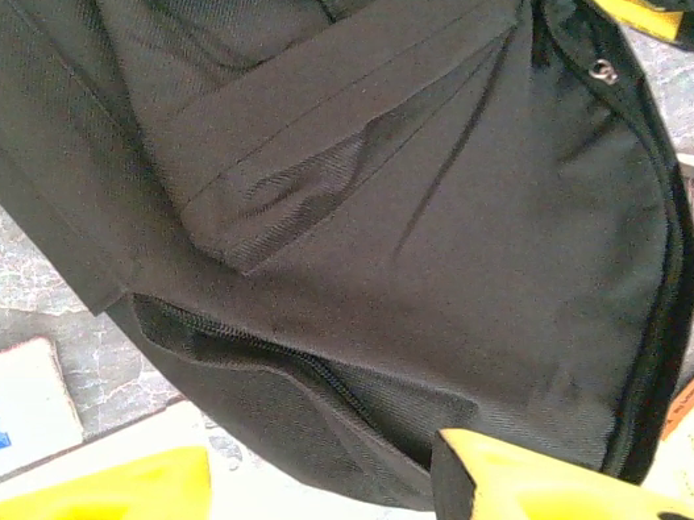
What's farther from the viewpoint: the spot at pixel (483,288) or the spot at pixel (264,406)? -> The spot at pixel (483,288)
am i right that the spot at pixel (63,366) is further from camera than the spot at pixel (83,92) -> Yes
What's the distance from my viewpoint to the spot at pixel (601,396)? -> About 0.257 m
What's the depth of the spot at pixel (437,59) in this frame? -> About 0.233 m
Need depth of the spot at pixel (394,202) from the camera. -> About 0.239 m
